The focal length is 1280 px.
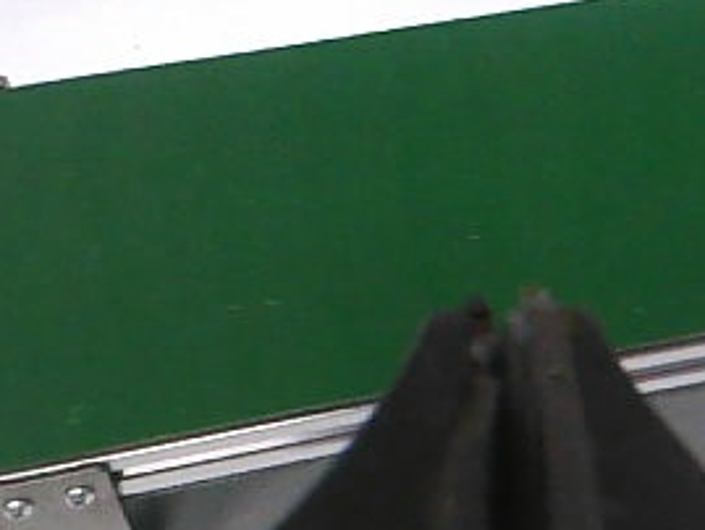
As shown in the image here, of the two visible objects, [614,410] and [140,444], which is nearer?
[614,410]

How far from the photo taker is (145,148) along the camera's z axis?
1.387ft

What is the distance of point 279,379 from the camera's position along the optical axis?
1.189 feet

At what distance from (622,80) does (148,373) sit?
0.179 meters

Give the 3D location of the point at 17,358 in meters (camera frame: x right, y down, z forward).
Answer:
(-0.091, 0.024, 0.376)

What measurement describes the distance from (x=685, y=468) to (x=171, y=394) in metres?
0.285

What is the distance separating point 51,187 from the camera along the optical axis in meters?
0.416

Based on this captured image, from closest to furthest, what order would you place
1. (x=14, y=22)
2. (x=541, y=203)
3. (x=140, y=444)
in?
(x=140, y=444), (x=541, y=203), (x=14, y=22)

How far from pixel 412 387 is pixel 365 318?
270mm

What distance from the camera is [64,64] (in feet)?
1.811

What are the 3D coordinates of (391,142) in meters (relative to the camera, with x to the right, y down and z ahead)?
(0.012, -0.039, 0.414)

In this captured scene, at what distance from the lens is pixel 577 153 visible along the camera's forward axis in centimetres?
40.2

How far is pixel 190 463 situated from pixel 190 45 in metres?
0.243

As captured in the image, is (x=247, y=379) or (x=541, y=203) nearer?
(x=247, y=379)

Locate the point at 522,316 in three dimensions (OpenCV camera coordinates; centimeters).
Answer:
(1.7, 0.5, 12.7)

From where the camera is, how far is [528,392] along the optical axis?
10.4 centimetres

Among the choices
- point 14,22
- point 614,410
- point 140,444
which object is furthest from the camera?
point 14,22

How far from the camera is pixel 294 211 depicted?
0.400m

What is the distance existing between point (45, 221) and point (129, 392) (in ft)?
0.237

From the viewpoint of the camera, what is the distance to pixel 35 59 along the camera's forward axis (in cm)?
55.6

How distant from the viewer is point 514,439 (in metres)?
0.109
